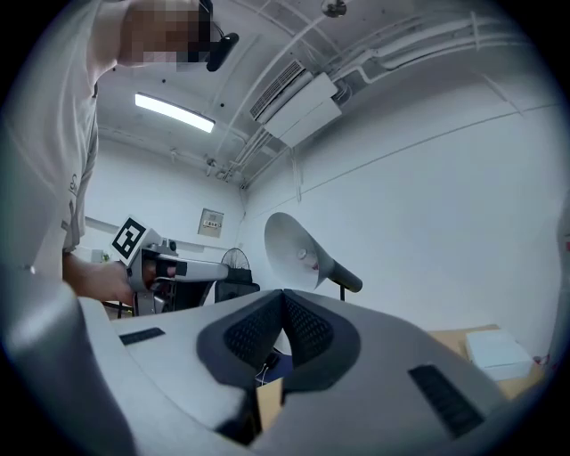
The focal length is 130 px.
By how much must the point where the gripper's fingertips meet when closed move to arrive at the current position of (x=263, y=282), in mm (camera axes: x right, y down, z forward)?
(-339, 816, 1793)

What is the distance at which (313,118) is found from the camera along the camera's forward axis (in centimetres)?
135.0

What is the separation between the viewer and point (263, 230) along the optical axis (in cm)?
224.1

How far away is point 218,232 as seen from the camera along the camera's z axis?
2.677m

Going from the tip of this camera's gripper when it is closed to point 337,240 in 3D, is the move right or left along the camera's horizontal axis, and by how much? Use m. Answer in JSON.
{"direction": "right", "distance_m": 0.479}

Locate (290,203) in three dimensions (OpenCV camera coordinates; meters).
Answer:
(0.062, -0.295, 1.857)

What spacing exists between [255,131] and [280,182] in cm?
102.1

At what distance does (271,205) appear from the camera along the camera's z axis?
2.238 m

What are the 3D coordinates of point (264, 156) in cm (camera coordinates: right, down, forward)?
(-41.7, -133.5, 244.3)

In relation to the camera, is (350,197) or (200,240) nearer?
(350,197)

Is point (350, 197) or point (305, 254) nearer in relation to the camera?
point (305, 254)

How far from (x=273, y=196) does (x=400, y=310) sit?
215.9cm

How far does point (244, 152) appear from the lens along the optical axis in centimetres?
225.9

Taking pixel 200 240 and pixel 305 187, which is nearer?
pixel 305 187

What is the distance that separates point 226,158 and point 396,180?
2.891 m

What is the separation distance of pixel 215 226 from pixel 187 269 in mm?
2851

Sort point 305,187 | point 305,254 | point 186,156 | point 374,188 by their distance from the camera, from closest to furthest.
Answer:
point 305,254, point 374,188, point 305,187, point 186,156

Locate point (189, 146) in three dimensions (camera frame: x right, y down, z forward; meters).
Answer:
(-1.861, -1.500, 2.033)

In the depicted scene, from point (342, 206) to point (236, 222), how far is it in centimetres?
244.1

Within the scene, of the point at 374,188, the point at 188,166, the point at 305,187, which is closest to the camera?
the point at 374,188

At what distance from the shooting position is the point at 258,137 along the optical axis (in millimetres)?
1937

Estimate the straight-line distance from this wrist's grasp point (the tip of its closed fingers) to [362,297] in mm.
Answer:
1122

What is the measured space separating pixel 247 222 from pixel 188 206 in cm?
126.6

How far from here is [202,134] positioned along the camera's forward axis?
1.856m

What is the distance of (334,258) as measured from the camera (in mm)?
1175

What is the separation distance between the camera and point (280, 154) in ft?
7.399

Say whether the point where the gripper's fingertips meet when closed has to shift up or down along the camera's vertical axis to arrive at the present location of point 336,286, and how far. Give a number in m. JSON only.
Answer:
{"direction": "down", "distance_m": 0.492}
